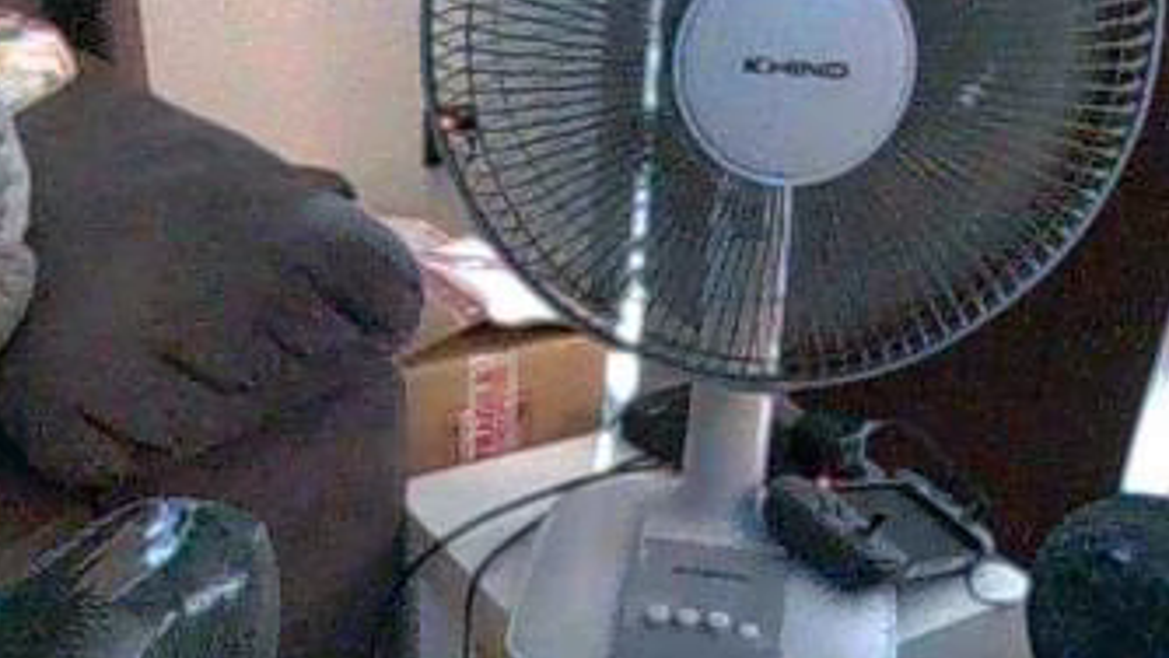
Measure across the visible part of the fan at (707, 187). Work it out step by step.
Actual span ≈ 31.6 cm
Edge pixels: (460, 187), (1111, 187)
Apparent span = 1111 - 460 = 651 px
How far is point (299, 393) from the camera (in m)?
0.90
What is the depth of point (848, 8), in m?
0.59
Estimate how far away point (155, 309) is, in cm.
85.3
